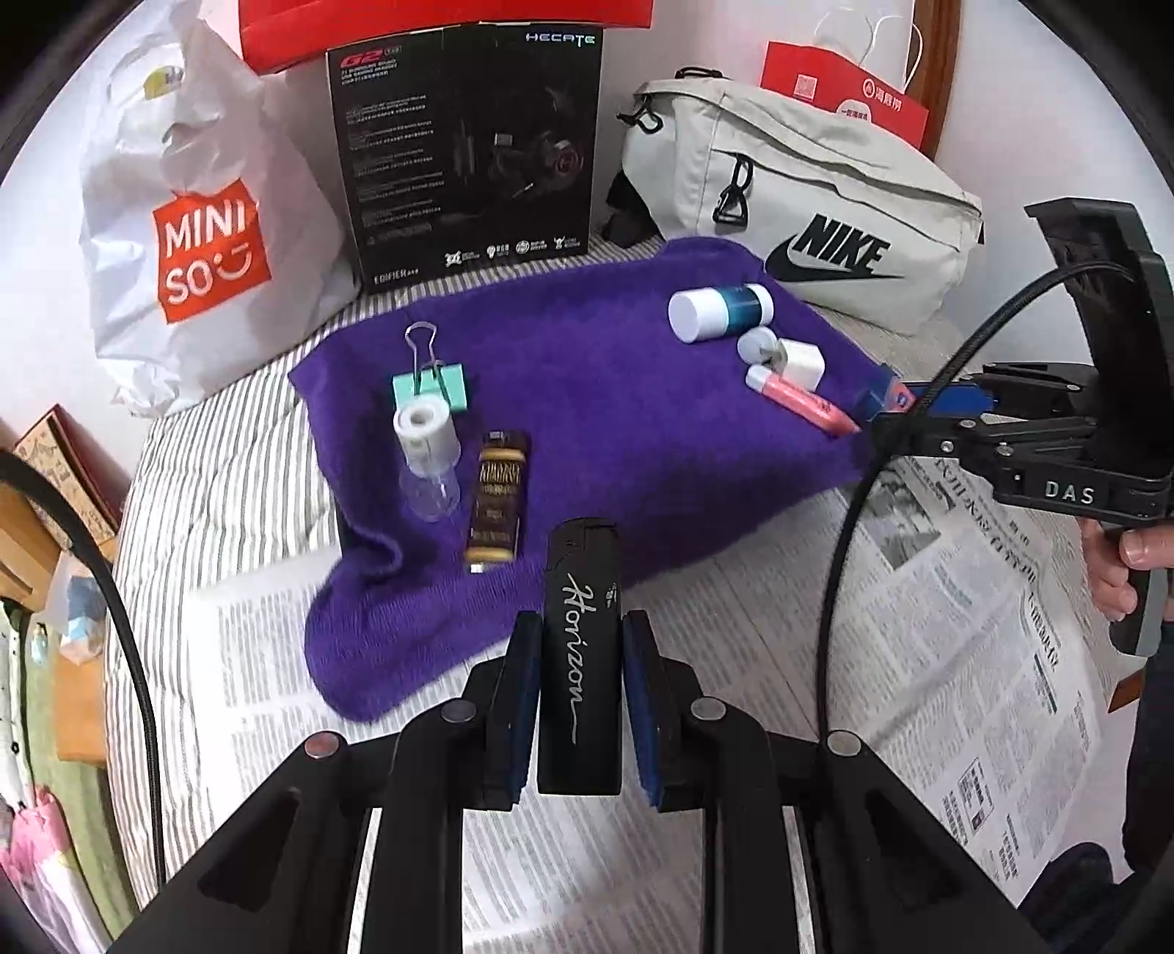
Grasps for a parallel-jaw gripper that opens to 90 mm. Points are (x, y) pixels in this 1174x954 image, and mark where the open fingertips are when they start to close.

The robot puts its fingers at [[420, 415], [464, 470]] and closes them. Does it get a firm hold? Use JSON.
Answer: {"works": true}

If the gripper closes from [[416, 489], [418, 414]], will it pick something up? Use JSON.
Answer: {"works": true}

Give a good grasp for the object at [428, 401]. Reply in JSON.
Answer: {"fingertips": [[386, 462], [475, 431]]}

